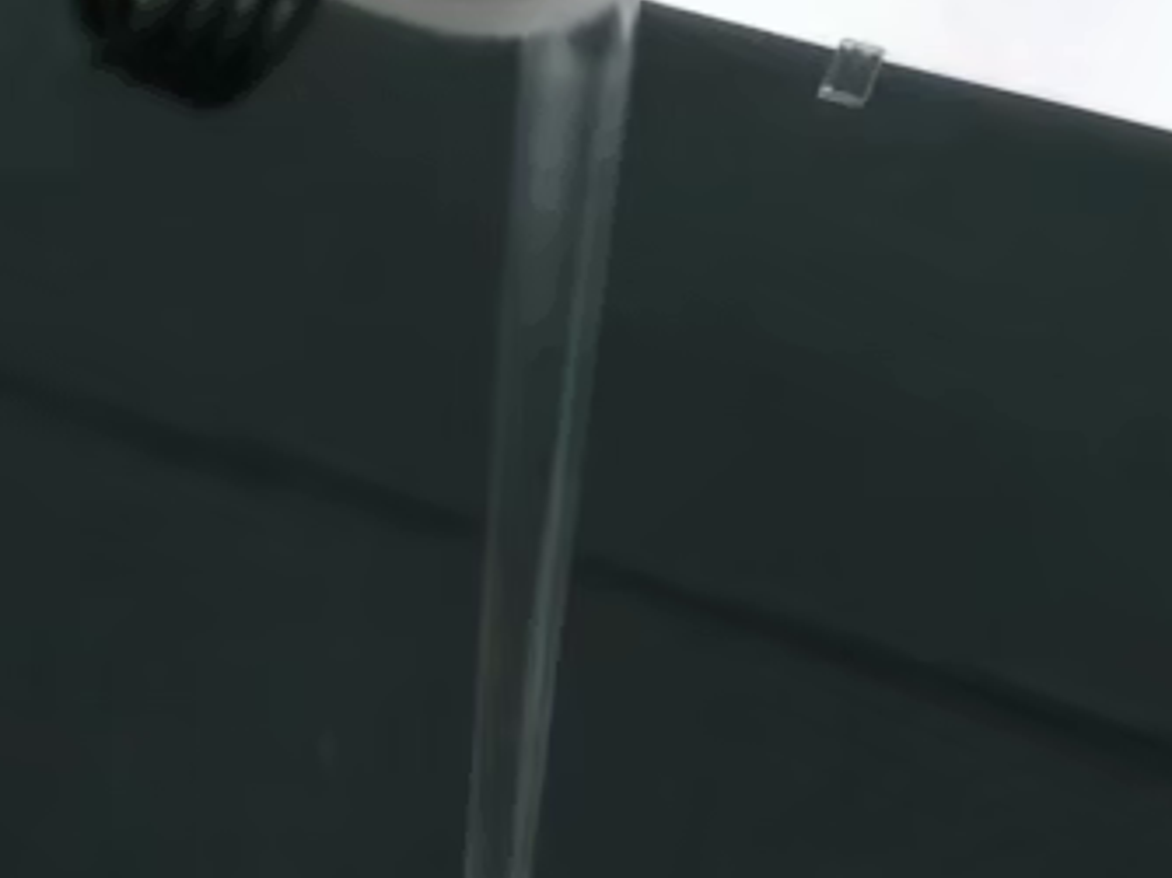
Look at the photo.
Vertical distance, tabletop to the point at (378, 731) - 0 mm
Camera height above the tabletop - 375 mm
